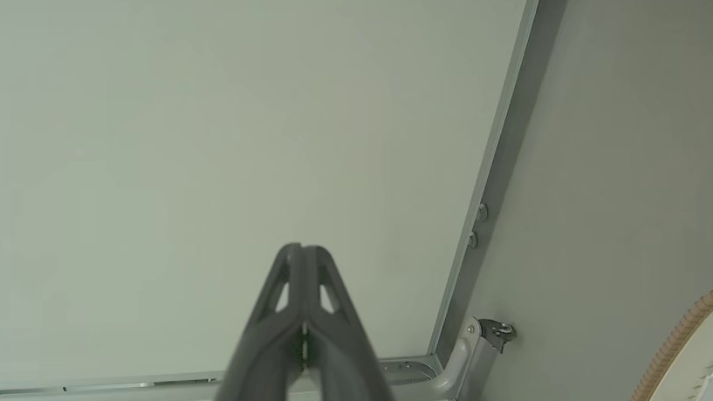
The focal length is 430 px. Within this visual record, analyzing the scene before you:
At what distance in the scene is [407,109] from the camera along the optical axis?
0.783 m

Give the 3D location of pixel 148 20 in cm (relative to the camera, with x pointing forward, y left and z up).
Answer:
(60.8, 29.5, 25.7)

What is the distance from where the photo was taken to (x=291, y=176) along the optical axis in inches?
30.89

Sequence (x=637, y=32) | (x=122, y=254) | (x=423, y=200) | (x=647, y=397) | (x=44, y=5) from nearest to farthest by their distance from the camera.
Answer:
(x=647, y=397), (x=44, y=5), (x=637, y=32), (x=122, y=254), (x=423, y=200)

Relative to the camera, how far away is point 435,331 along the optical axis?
43.25 inches

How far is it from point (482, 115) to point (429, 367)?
0.657 meters

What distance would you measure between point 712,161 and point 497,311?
1.704 ft

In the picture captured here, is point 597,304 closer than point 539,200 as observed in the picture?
Yes

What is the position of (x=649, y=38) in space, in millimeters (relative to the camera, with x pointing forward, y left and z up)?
(636, -376, 206)

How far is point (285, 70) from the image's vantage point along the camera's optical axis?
699 millimetres

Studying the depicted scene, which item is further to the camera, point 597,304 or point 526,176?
point 526,176

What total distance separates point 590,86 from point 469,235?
1.158 feet

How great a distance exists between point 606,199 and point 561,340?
0.837ft

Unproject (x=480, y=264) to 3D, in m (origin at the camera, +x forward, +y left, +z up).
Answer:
(1.047, -0.285, -0.150)

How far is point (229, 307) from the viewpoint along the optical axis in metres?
0.887

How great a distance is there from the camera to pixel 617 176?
681mm

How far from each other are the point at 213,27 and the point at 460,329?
2.982ft

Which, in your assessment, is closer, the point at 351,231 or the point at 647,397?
the point at 647,397

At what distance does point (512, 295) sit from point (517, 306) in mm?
26

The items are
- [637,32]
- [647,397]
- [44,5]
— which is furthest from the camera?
[637,32]

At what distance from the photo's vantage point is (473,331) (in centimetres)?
92.8

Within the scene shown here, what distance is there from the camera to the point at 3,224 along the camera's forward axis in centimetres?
67.0

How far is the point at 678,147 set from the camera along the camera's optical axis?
59.1 cm
